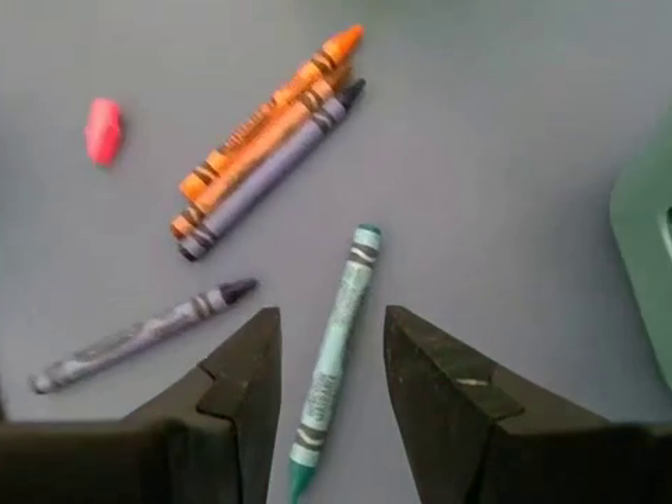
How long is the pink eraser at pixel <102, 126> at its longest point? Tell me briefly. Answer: 2.7 centimeters or so.
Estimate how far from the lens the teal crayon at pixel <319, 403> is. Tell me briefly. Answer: Approximately 14.7 centimeters.
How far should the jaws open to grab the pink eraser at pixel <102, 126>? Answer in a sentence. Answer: That'd be about 1.4 centimeters.
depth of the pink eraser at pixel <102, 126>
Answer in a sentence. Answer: The depth is 18.1 centimeters.
